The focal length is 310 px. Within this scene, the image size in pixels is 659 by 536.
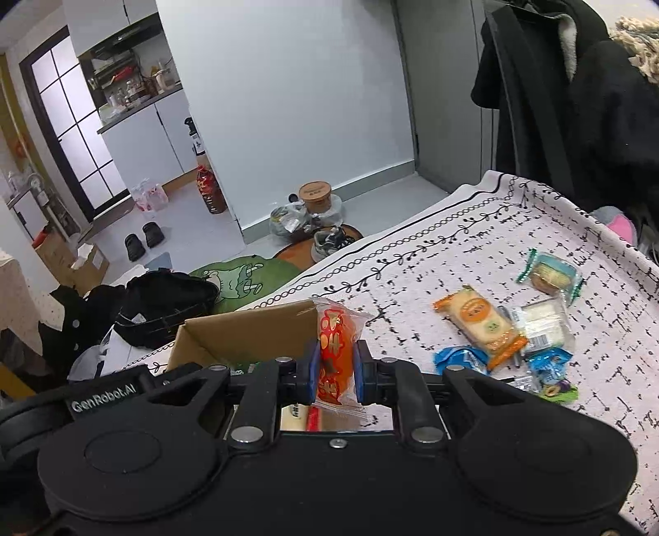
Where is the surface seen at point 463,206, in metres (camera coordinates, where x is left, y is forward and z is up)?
(-0.191, 0.435, 0.098)

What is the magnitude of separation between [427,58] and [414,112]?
307mm

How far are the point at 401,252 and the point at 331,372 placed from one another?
0.945ft

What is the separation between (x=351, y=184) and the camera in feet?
4.621

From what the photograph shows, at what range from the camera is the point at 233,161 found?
3.810ft

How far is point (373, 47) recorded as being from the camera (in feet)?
3.441

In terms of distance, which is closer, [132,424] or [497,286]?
[132,424]

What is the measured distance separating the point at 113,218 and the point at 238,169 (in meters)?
1.856

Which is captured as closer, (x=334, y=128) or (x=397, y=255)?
(x=397, y=255)

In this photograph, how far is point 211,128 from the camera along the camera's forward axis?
3.422ft

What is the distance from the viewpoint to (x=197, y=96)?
0.938 m

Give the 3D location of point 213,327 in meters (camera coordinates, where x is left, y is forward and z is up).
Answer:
(0.121, 0.279, -0.055)

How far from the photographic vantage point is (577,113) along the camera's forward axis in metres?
0.295

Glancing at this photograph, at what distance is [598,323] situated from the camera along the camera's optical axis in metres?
0.248

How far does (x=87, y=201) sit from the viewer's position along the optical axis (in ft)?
7.217

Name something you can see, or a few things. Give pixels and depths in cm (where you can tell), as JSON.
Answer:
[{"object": "red-orange snack packet", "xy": [336, 344], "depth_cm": 13.2}, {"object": "teal-edged cookie packet", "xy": [552, 272], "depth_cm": 29.3}, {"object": "blue packet", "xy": [457, 356], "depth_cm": 25.8}, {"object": "orange biscuit pack", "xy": [477, 319], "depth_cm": 27.4}, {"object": "box", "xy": [247, 330], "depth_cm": 28.0}, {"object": "clear white packet", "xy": [543, 323]}]

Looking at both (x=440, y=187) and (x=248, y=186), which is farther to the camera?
(x=440, y=187)

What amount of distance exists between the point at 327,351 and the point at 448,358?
0.583 ft
